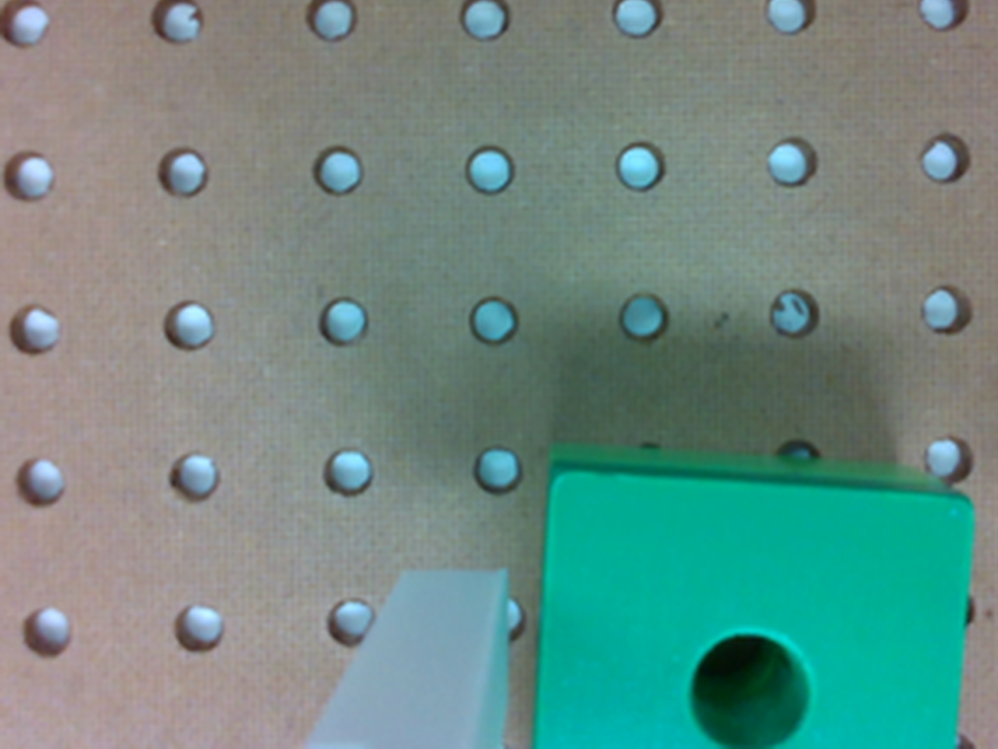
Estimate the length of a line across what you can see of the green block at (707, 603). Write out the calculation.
Real size ≈ 5.9 cm
Opposite edges: (545, 596), (965, 615)
Size in the image = √((965 − 545)² + (615 − 596)²) = 420 px
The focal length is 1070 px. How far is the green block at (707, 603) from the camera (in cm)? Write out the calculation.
Distance from the camera = focal length × real size / size in the image = 1070 × 5.9 / 420 = 15.0 cm
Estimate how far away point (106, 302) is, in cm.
17.9
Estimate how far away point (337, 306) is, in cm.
18.2
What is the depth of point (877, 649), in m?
0.151
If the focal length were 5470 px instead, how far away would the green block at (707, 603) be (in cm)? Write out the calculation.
Distance from the camera = focal length × real size / size in the image = 5470 × 5.9 / 420 = 76.8 cm
